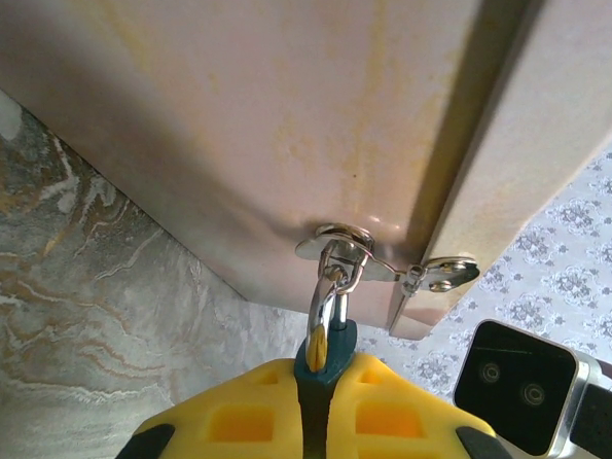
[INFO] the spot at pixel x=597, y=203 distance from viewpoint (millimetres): 664
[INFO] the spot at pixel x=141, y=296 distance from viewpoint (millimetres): 111
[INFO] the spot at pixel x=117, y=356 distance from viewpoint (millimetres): 105
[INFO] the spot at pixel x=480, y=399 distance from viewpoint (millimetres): 163
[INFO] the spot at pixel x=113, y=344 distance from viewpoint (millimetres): 103
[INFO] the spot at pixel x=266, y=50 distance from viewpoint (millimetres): 51
